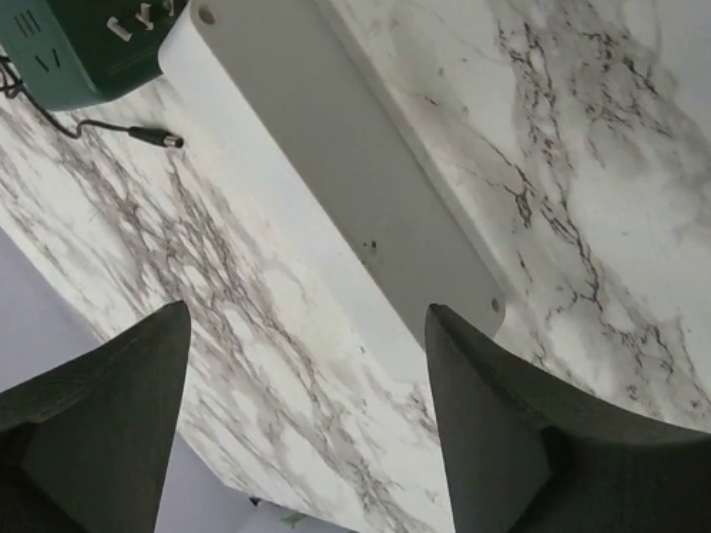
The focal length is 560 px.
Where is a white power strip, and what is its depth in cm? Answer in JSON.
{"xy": [252, 56], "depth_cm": 17.5}
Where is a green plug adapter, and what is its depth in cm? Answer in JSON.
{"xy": [81, 6], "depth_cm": 20.0}
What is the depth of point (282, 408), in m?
0.444
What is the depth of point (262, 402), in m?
0.464
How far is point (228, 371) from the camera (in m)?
0.468
